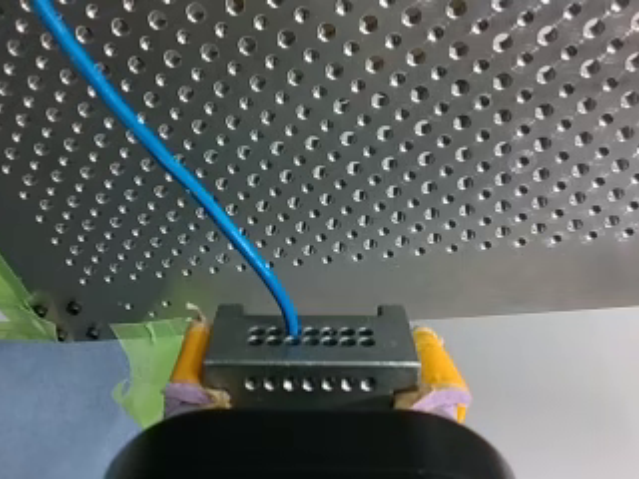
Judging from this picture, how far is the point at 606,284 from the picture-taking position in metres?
0.39

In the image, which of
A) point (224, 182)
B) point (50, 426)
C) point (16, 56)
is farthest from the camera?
point (50, 426)

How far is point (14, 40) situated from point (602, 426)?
2.541 ft

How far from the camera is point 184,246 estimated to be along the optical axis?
399 millimetres

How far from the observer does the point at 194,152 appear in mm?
346

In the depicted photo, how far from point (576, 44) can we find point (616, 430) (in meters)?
0.64

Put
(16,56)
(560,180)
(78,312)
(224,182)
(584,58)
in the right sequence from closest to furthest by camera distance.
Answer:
(584,58)
(16,56)
(560,180)
(224,182)
(78,312)

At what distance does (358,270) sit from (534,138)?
5.45 inches

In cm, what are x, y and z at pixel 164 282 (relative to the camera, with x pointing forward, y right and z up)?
(42.5, -11.0, -3.1)

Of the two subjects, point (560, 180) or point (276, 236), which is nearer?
point (560, 180)

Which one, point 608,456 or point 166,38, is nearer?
point 166,38

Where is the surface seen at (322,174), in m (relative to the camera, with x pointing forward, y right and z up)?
(0.353, 0.002, 0.038)

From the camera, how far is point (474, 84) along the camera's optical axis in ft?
1.00

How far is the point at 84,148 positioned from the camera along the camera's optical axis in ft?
1.15

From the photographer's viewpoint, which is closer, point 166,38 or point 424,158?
point 166,38

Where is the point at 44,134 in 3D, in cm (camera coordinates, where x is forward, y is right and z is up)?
(34.7, -15.9, 6.1)

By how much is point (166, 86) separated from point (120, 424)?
1.463 feet

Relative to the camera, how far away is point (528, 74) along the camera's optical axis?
299 millimetres

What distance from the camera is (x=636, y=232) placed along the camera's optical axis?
1.181 feet

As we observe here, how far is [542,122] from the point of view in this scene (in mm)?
316

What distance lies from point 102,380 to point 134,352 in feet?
0.56

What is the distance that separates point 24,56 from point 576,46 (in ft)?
0.90

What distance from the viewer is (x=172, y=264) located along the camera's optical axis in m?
0.41
